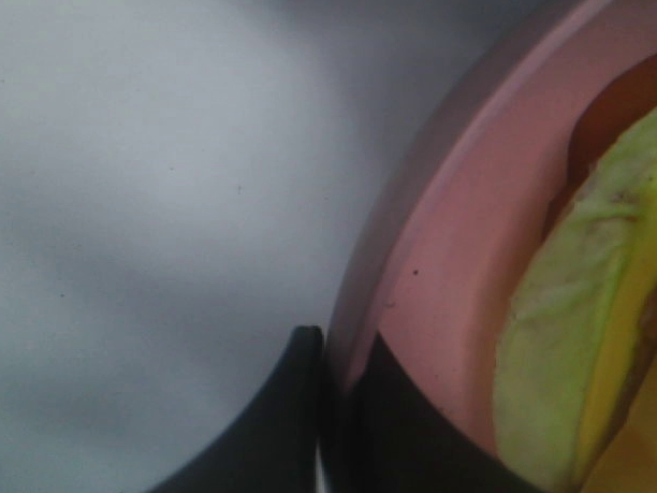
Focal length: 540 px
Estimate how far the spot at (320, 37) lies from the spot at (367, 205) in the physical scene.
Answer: My estimate is 3.1 inches.
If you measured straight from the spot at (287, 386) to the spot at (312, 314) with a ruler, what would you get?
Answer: About 7.0 inches.
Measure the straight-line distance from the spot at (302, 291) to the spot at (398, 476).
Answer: About 7.7 inches.
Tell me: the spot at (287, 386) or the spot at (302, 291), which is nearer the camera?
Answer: the spot at (287, 386)
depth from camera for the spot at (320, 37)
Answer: Around 8.8 inches.
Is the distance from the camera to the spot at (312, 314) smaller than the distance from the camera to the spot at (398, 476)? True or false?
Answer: false
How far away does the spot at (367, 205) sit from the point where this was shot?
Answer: 10.2 inches, roughly.
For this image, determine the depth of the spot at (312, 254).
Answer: Somewhere near 10.1 inches.
